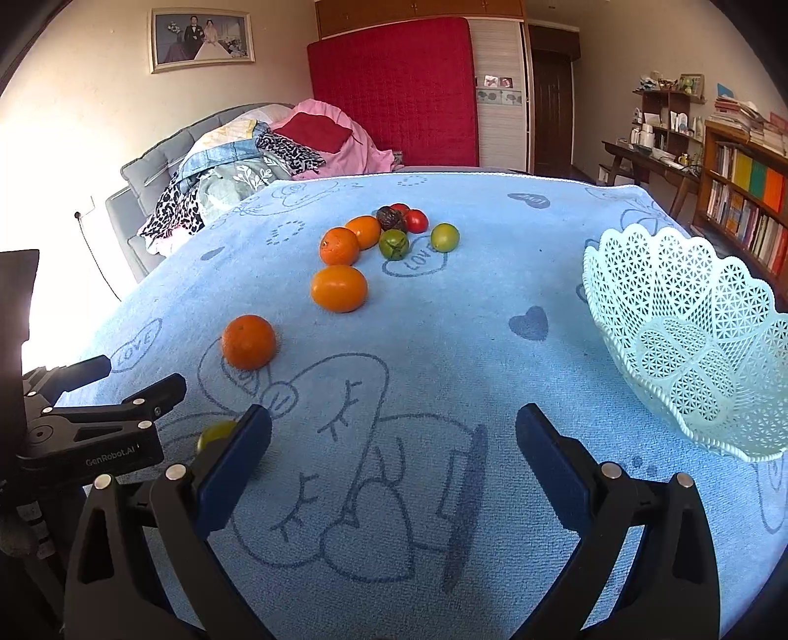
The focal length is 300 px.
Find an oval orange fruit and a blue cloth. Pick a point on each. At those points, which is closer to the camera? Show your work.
Oval orange fruit: pixel (340, 285), depth ≈ 21.8 cm
Blue cloth: pixel (392, 509), depth ≈ 12.3 cm
Compare the depths: 12.3 < 21.8
Closer: blue cloth
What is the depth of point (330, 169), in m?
1.329
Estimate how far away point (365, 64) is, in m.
2.318
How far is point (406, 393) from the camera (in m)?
0.174
